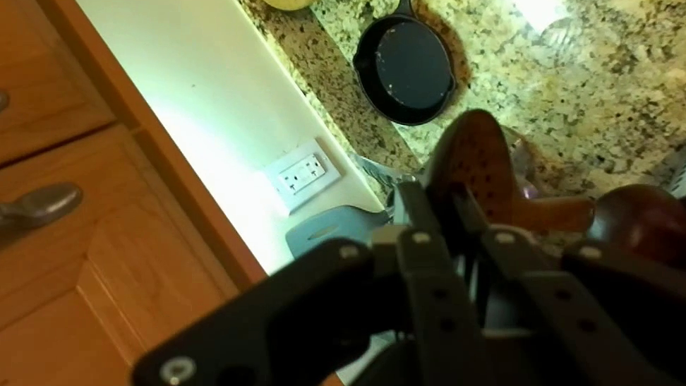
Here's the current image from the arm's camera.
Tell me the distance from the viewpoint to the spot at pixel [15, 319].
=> Approximately 19.7cm.
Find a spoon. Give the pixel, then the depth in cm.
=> [483, 165], 18.2cm
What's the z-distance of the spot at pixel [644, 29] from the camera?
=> Approximately 53.2cm.
